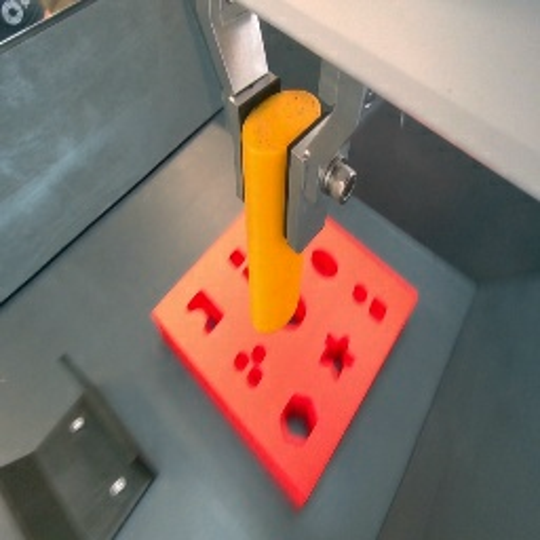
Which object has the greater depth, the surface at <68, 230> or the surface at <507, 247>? surface at <68, 230>
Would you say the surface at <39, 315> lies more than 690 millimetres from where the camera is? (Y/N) N
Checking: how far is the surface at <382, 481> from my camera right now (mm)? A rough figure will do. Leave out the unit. 360
